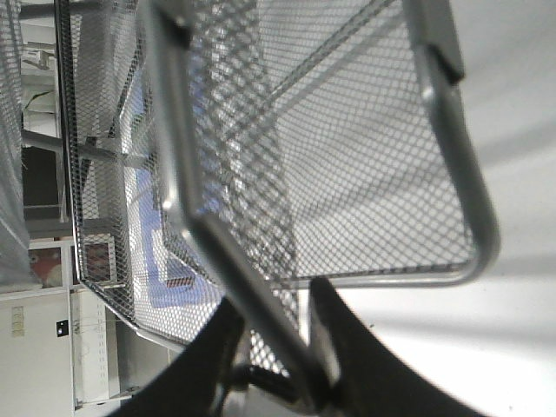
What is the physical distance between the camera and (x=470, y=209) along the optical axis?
0.096 meters

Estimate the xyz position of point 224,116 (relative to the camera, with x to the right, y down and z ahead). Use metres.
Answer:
(-0.017, -0.028, 0.146)

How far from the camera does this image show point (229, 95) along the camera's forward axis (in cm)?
14.9

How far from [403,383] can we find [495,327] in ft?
0.364

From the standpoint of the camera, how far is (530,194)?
14.4 centimetres

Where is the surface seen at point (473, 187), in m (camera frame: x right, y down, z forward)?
(0.043, -0.002, 0.094)

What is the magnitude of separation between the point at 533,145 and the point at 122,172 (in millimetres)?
245

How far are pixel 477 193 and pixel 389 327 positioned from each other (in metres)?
0.127

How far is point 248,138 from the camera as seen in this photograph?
0.156 metres

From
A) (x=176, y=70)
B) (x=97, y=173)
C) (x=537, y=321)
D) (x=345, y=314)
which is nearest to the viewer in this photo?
(x=176, y=70)

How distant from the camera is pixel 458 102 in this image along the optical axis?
91 millimetres

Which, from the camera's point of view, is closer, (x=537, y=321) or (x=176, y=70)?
(x=176, y=70)

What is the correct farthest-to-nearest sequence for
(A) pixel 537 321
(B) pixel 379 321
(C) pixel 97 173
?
(C) pixel 97 173, (B) pixel 379 321, (A) pixel 537 321

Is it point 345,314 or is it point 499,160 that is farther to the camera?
point 499,160

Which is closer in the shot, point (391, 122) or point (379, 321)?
point (391, 122)

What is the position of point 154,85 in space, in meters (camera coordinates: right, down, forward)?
(-0.017, -0.016, 0.059)

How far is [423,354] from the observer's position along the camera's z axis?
0.617 feet

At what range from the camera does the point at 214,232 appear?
6.2 centimetres

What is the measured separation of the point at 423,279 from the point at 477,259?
7.5cm

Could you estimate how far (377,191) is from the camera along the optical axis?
20.4 centimetres

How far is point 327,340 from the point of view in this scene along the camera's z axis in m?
0.083

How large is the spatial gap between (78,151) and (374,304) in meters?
0.211

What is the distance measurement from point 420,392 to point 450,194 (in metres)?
0.116
